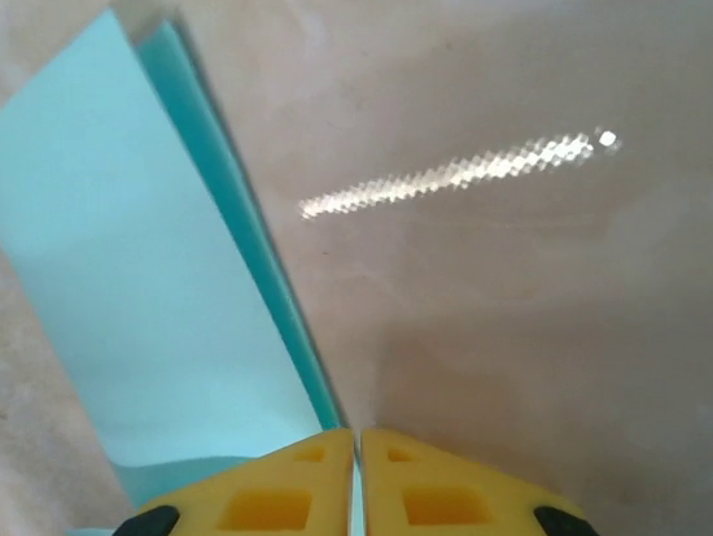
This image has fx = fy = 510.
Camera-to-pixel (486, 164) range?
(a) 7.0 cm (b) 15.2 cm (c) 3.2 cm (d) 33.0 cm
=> (a) 7.0 cm
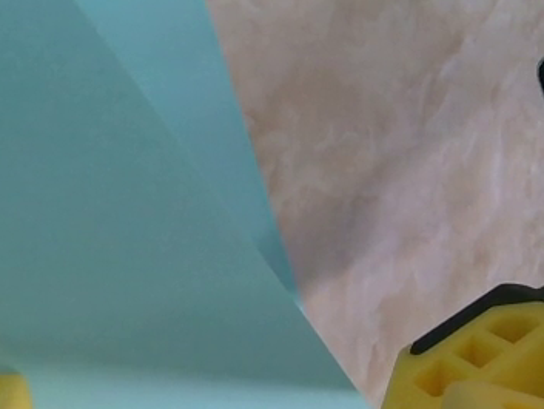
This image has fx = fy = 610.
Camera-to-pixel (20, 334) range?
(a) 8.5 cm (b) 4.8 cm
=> (a) 8.5 cm
